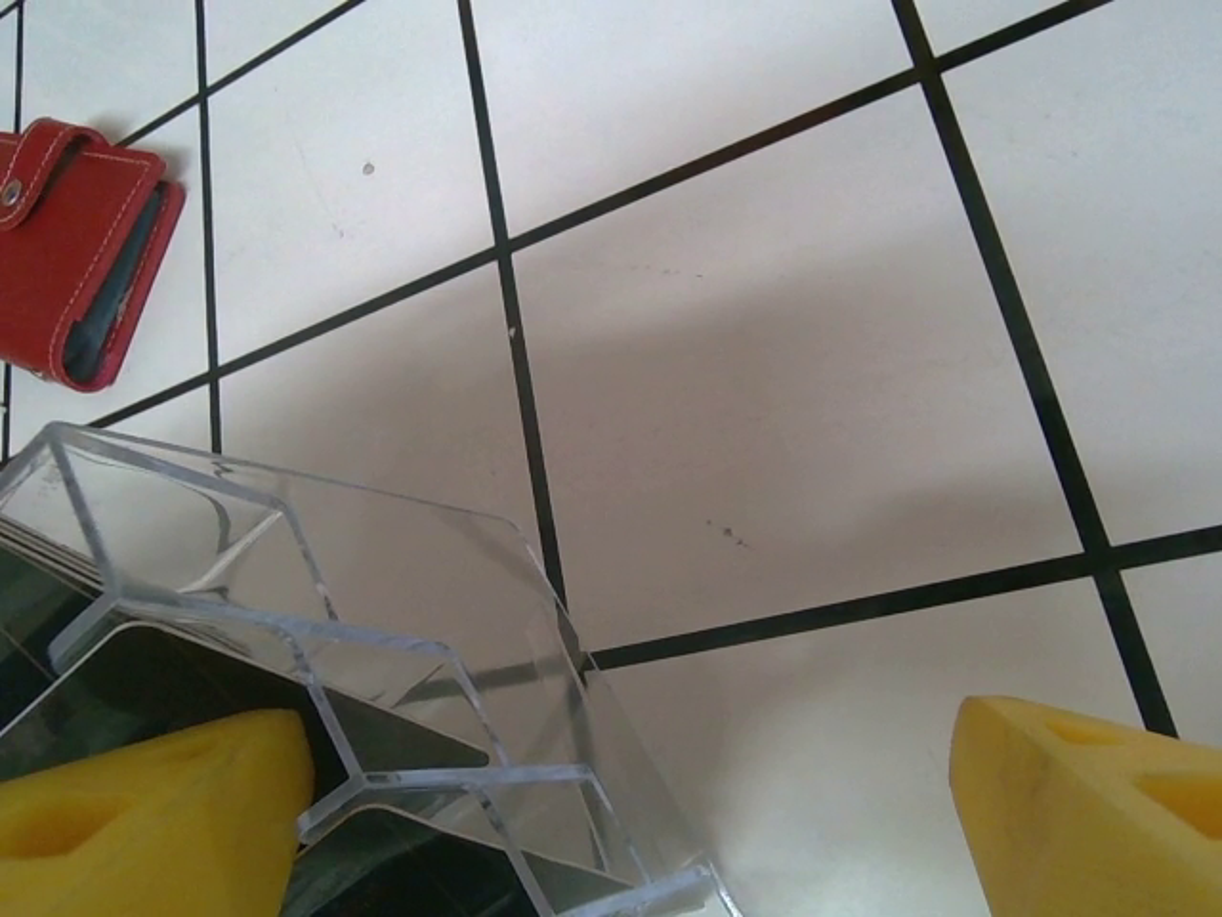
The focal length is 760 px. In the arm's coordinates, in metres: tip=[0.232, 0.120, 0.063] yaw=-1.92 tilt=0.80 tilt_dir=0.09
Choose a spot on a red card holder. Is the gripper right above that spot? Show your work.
Red card holder: pixel (90, 211)
Going straight down, the gripper lands at: (745, 711)
Gap right in the image ≈ -0.193 m
Gap up in the image ≈ 0.147 m
Image right, in the arm's axes = (cos(yaw), sin(yaw)) = (cos(-1.92), sin(-1.92)) = (-0.342, -0.940)
Image up, in the arm's axes = (-sin(yaw), cos(yaw)) = (0.940, -0.342)
Move = gap right · image right + gap up · image up = -0.193 · (-0.342, -0.940) + 0.147 · (0.940, -0.342) = (0.204, 0.131) m
Target = tip + move = (0.232, 0.120) + (0.204, 0.131) = (0.436, 0.251) m
Length of the move = √(0.204² + 0.131²) = 0.242 m
Lined up (within 0.02 m)? 0.242 ≥ 0.02, so no
